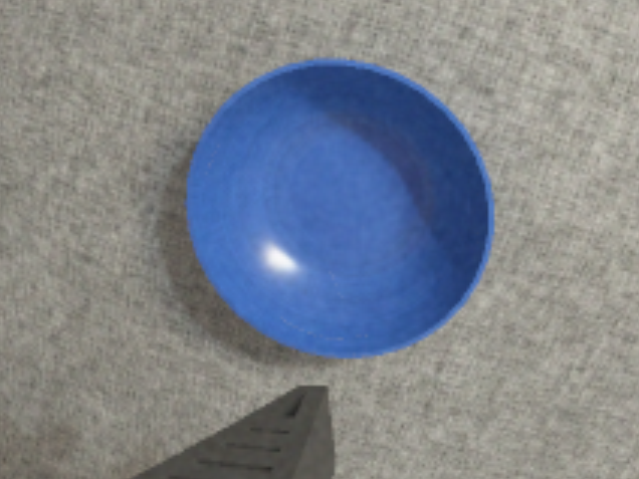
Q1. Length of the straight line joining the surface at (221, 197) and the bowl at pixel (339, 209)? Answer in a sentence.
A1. Between the surface at (221, 197) and the bowl at pixel (339, 209), the distance is 0.070 m.

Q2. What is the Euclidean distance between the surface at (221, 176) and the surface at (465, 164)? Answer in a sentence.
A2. Taking depth into account, the surface at (221, 176) and the surface at (465, 164) are 0.137 m apart.

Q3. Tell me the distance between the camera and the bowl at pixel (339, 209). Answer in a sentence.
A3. The distance from the camera to the bowl at pixel (339, 209) is 0.377 m.

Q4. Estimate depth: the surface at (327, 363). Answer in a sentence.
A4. The range from the camera to the surface at (327, 363) is 0.420 m.

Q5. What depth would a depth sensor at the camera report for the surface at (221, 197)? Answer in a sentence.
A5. The depth of the surface at (221, 197) is 0.363 m.

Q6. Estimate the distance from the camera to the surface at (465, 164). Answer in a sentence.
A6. The camera is separated from the surface at (465, 164) by 0.322 m.

